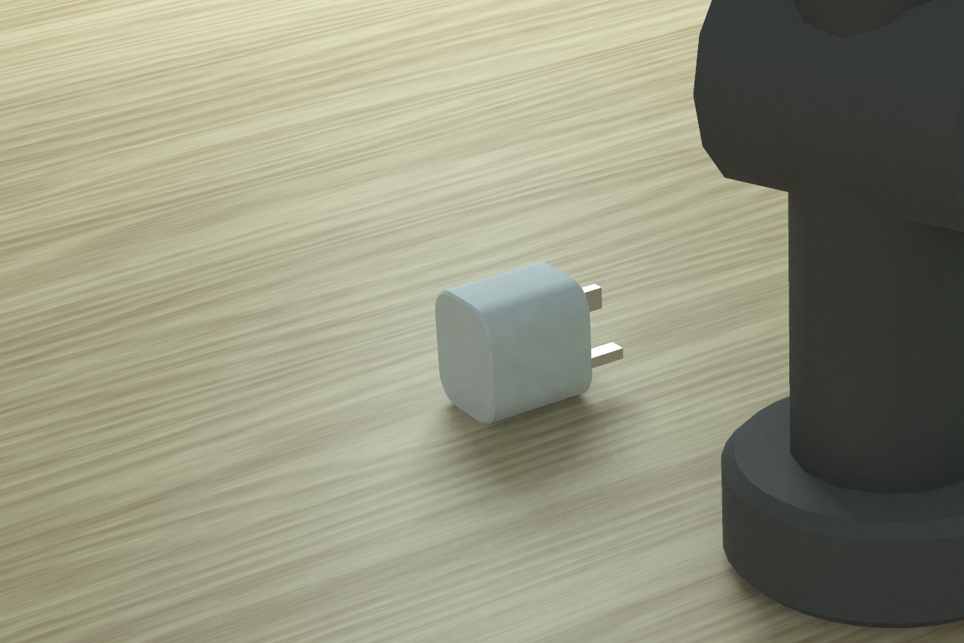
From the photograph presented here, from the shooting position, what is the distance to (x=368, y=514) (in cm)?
84.1

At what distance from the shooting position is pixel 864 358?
746 mm

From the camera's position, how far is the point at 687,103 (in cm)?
117.9

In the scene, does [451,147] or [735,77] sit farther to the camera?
[451,147]

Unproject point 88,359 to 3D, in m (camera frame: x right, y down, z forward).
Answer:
(-0.145, 0.014, 0.962)

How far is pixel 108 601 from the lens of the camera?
2.622 feet

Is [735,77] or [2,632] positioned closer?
[735,77]

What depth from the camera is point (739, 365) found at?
0.93 m

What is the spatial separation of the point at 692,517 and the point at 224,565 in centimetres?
14.8

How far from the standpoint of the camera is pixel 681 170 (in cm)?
110.4

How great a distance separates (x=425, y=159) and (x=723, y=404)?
0.904 feet

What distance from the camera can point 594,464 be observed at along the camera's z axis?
2.836 feet

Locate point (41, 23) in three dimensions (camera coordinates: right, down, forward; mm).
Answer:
(-227, -153, 1343)

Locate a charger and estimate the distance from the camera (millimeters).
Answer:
(517, 341), 880 millimeters

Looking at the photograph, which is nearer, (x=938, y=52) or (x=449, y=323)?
(x=938, y=52)

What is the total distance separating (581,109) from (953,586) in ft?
1.54

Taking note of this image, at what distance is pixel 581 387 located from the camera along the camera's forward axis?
0.90 metres

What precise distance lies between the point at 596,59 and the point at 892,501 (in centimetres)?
52.0
